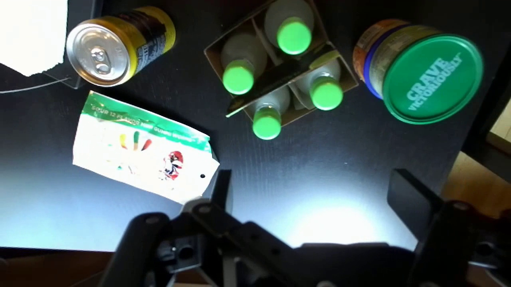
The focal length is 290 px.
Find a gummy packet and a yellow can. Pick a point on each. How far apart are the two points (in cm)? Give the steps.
Gummy packet: at (139, 147), depth: about 44.9 cm
Yellow can: at (120, 46), depth: about 25.4 cm
Gap in the image plane: about 10.8 cm
Depth gap = 44.9 - 25.4 = 19.5 cm
Distance = sqrt(gap in the image plane^2 + depth gap^2) = sqrt(10.8^2 + 19.5^2) = 22.3 cm
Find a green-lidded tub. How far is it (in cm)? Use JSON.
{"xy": [433, 79], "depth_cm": 27.8}
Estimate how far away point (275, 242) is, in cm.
8.8
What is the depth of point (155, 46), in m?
0.313
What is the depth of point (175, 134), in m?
0.447
